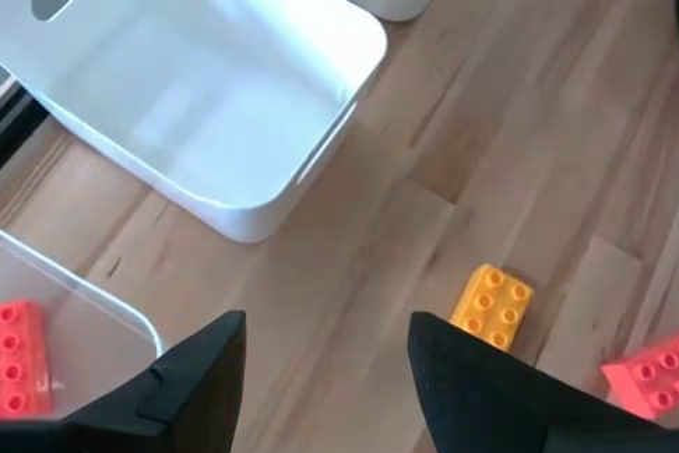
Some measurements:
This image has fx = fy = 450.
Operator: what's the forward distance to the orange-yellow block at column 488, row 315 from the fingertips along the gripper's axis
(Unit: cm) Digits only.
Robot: 13.5
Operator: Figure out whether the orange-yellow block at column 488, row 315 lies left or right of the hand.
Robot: right
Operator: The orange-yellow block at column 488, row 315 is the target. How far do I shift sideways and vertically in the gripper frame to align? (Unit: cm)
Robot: right: 10.1, down: 6.4
